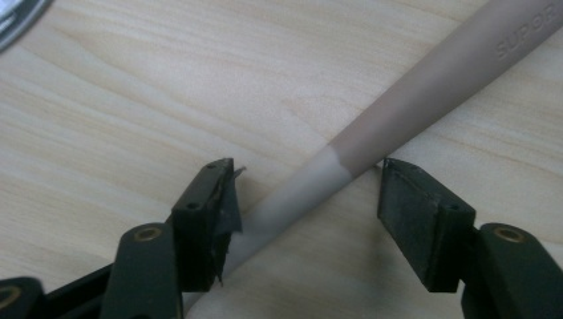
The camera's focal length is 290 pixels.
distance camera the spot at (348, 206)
around 11.6 cm

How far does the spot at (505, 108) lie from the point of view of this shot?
around 11.2 cm

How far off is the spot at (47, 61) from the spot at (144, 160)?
around 6.3 cm

